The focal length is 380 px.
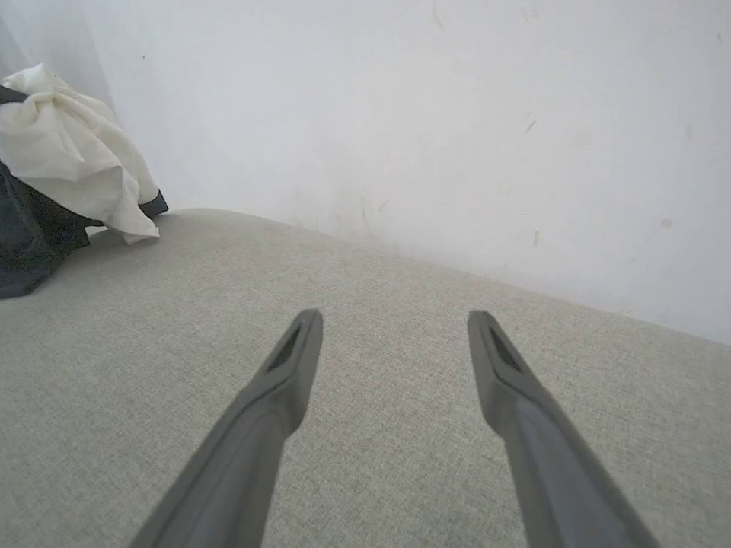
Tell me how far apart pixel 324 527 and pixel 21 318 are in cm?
31.9

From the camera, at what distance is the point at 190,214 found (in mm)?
574

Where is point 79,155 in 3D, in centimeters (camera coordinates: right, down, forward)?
(-26.3, -10.9, 37.0)

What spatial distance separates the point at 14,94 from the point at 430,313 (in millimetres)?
412

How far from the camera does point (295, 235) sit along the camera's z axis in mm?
471

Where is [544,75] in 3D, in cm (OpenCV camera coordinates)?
(18.2, -20.3, 37.8)

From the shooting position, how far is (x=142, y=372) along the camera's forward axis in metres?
0.237

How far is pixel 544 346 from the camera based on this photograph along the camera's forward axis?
239 mm

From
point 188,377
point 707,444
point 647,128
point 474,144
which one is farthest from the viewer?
point 474,144

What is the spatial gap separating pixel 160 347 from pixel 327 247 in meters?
0.210

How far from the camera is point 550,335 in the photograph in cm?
25.4

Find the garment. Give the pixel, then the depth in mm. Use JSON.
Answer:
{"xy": [55, 153], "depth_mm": 353}

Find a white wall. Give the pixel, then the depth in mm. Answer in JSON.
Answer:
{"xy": [482, 115], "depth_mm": 433}

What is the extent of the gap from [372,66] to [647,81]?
312 mm

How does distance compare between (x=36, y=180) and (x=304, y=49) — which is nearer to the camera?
(x=36, y=180)

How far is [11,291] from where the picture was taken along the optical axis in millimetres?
350

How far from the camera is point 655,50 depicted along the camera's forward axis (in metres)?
0.314

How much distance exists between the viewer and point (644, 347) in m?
0.238

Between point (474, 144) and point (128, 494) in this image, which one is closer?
point (128, 494)
